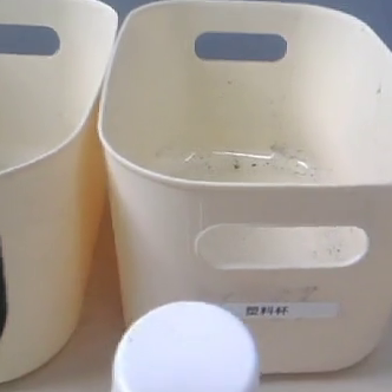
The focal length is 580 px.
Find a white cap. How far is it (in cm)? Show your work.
Location: (185, 362)
Opposite edges: (113, 364), (258, 364)
Size in pixels = 258 − 113 = 145 px
Actual size ≈ 3.8 cm
Depth = focal length × actual size ÷ size in pixels = 580 × 3.8 ÷ 145 = 15.2 cm
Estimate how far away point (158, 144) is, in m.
0.49
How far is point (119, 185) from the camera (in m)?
0.26
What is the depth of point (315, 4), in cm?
76.3
